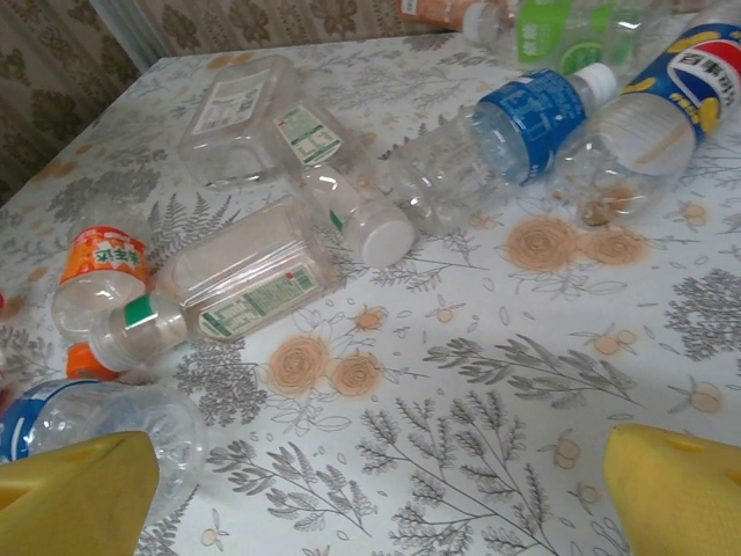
> If this photo were rotated a full 360 degrees, would the square green-capped bottle near (237, 284) end up to the right or left of the blue-label bottle near (527, 116)?
Left.
> Seen by the camera, which item is not farther right, the blue-label bottle near (527, 116) or the square green-capped bottle near (237, 284)?
The square green-capped bottle.
